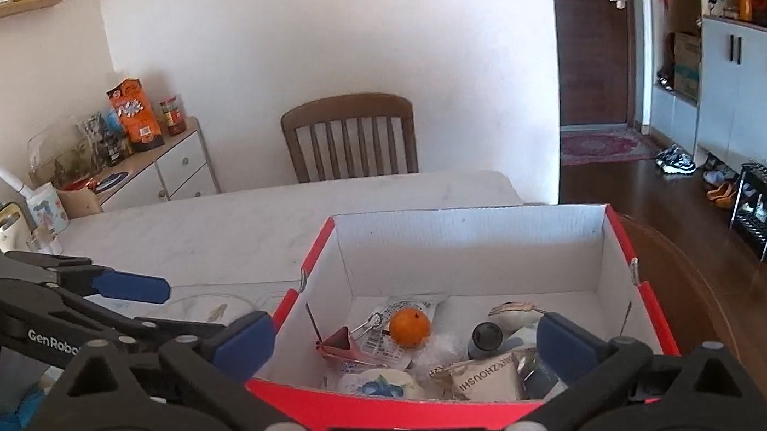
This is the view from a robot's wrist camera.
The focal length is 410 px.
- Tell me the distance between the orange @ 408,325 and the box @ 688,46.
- 2.652 m
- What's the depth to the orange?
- 0.350 m
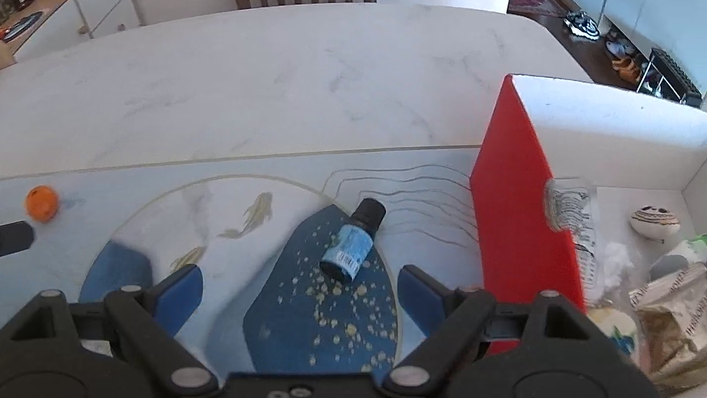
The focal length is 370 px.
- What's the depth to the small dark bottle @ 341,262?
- 0.233 m
